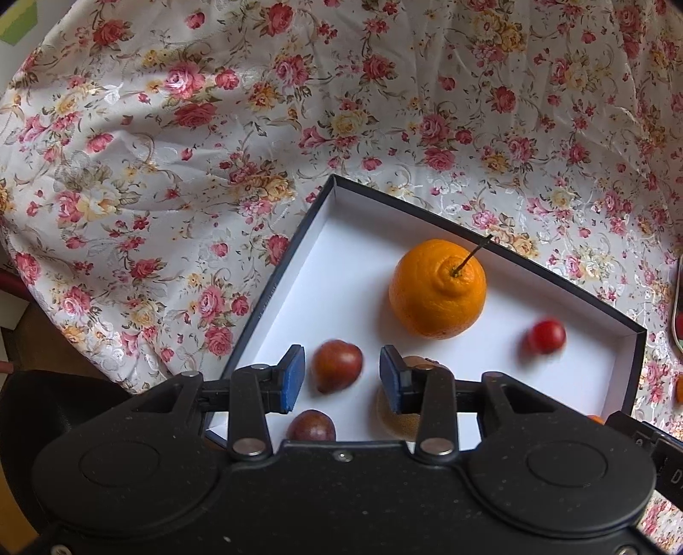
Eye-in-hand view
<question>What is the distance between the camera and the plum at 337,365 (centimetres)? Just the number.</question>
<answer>20.7</answer>
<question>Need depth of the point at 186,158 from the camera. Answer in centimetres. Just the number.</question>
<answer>19.8</answer>
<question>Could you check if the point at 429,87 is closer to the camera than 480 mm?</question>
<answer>Yep</answer>
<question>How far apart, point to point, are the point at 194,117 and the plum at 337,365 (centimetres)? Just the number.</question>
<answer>19.5</answer>
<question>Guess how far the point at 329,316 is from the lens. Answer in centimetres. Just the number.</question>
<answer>24.6</answer>
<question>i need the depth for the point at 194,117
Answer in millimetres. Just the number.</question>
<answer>179</answer>
